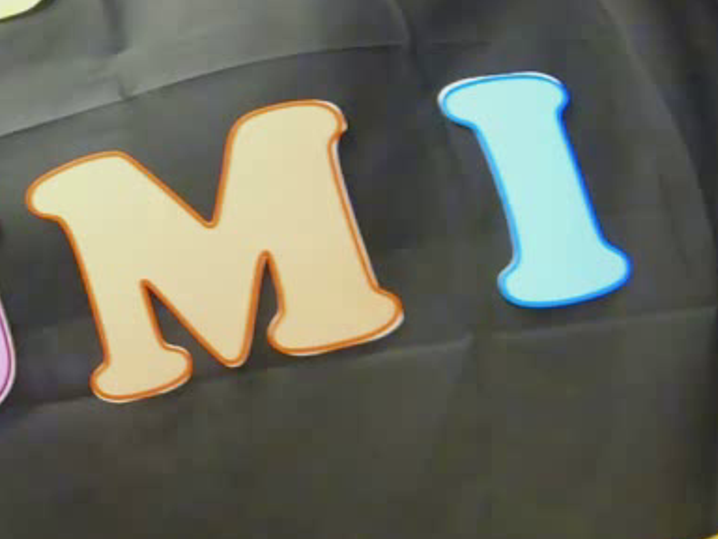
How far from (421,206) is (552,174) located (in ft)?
0.548

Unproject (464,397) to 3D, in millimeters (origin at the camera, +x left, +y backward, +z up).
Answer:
(-117, -651, -144)

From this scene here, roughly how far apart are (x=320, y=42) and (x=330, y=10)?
55 mm

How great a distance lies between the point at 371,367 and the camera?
649 millimetres

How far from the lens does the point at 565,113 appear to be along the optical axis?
0.692 m

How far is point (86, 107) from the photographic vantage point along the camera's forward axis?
0.648 meters

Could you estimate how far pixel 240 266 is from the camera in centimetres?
64.3

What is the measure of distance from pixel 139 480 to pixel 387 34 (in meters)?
0.652

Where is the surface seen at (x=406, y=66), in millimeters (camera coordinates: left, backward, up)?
(-76, -685, 265)

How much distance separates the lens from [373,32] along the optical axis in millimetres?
686

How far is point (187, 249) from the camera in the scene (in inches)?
25.13

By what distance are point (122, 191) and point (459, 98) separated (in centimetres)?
39.6

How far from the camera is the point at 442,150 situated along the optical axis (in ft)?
2.227

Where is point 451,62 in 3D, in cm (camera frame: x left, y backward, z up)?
(-12.9, -68.9, 27.6)

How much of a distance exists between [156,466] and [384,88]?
0.546 meters

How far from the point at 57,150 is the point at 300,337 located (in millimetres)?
358

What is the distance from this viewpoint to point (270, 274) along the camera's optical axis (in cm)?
64.8

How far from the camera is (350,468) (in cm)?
63.2
